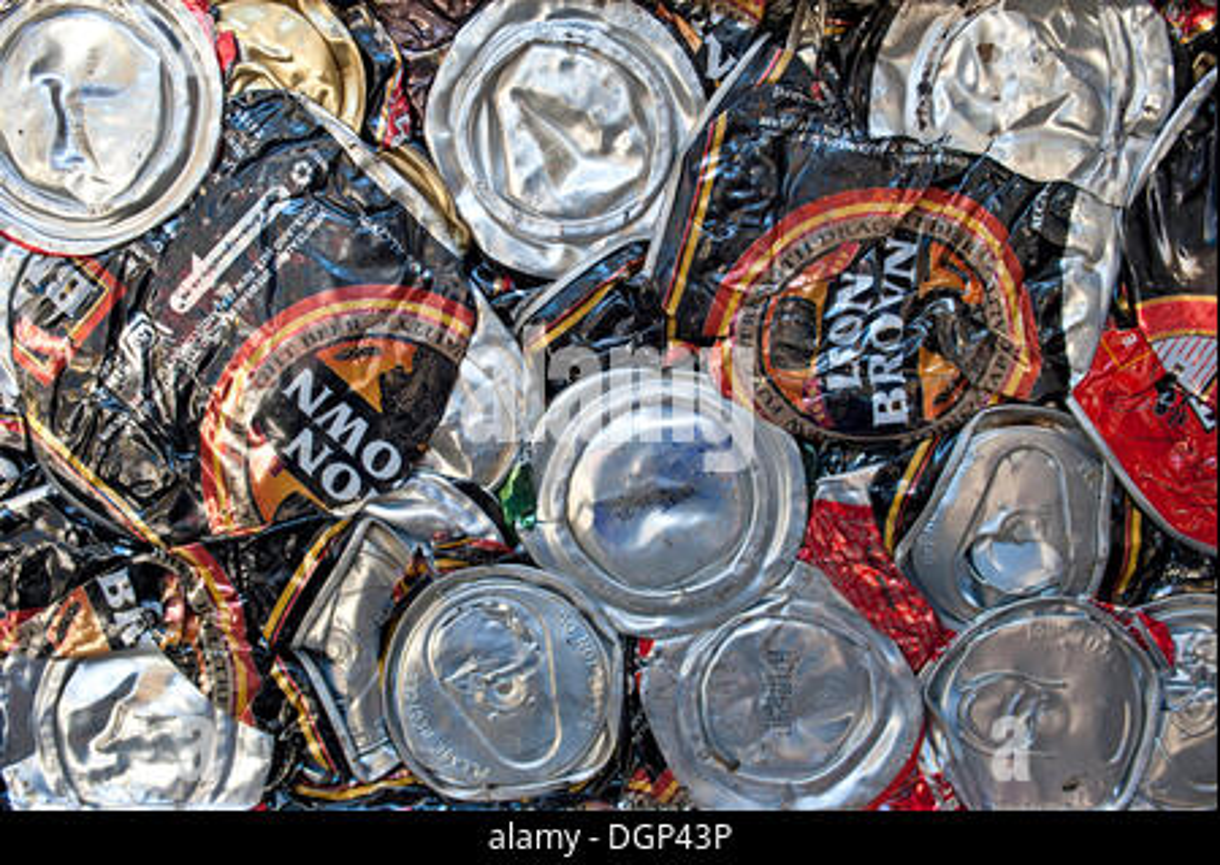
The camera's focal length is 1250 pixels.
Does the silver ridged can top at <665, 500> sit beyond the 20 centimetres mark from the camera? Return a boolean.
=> true
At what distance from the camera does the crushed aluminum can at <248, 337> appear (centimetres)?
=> about 27.5 centimetres
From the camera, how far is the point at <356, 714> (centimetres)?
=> about 28.4 centimetres
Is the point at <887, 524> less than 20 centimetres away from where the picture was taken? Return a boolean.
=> false
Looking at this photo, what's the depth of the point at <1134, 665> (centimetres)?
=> about 29.2 centimetres
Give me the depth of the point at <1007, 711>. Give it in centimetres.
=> about 28.9 centimetres
